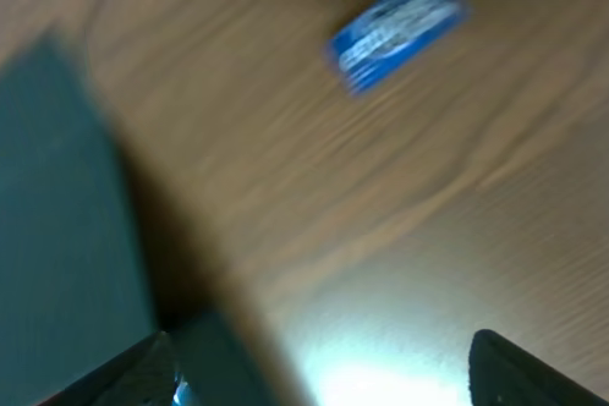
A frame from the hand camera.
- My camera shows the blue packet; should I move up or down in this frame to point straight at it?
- Looks like up.
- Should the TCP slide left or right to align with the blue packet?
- right
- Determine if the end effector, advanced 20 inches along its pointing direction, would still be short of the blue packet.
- No.
